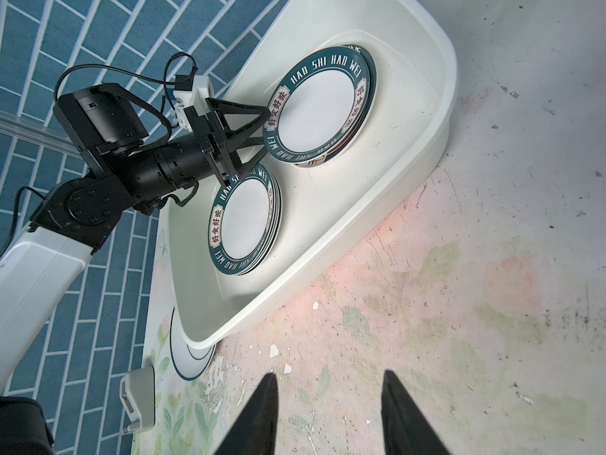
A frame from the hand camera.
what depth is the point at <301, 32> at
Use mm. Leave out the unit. 392
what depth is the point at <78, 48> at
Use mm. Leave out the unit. 486
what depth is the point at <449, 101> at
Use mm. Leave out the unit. 189
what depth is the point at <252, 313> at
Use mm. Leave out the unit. 300
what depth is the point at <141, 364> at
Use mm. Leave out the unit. 710
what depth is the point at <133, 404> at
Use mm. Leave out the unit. 564
